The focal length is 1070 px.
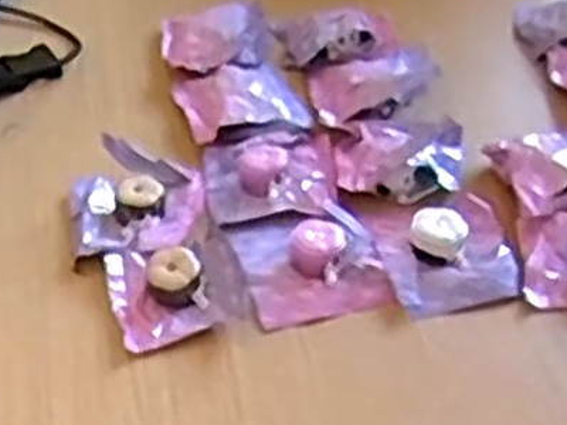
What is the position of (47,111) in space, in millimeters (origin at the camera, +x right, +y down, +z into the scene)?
(-173, -75, 782)

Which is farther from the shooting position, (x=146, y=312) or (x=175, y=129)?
(x=175, y=129)

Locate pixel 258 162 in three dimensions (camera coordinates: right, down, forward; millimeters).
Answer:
(-17, -33, 716)

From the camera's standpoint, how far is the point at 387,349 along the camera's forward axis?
61.9 cm

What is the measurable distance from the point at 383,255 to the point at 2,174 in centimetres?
27.2

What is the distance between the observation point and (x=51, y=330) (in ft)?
2.073

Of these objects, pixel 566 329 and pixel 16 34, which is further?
pixel 16 34

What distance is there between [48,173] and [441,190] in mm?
265

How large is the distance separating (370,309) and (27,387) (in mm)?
209

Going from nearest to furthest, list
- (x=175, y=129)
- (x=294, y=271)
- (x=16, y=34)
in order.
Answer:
(x=294, y=271) → (x=175, y=129) → (x=16, y=34)

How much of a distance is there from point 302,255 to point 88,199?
0.503ft

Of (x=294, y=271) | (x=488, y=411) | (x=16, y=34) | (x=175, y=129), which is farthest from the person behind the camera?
(x=16, y=34)

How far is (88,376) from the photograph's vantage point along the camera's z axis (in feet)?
1.997

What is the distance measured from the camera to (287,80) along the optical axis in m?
0.811

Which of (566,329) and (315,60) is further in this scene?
(315,60)

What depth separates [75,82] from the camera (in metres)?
0.817

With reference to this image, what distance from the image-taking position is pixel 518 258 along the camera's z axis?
0.666 meters

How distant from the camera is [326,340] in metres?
0.625

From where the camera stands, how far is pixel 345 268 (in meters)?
0.662

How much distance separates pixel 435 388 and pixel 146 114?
309 millimetres

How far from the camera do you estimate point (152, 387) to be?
1.987ft

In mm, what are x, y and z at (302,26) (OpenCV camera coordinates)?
(14, -143, 840)

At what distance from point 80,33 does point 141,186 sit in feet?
0.701
